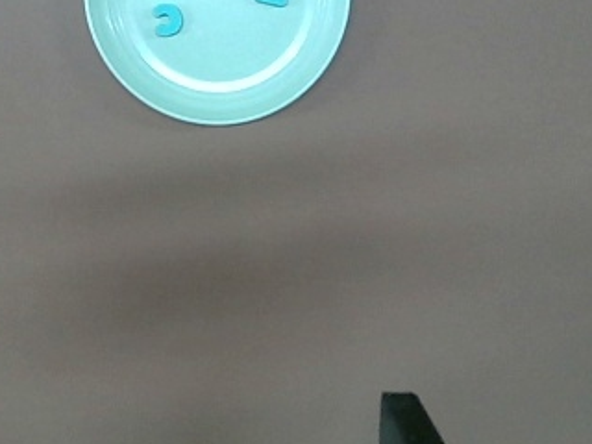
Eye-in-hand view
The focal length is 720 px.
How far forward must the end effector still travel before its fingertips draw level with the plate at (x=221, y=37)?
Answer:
40.2 cm
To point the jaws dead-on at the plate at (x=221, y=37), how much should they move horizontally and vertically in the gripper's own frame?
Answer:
Right 1.3 cm, up 10.4 cm
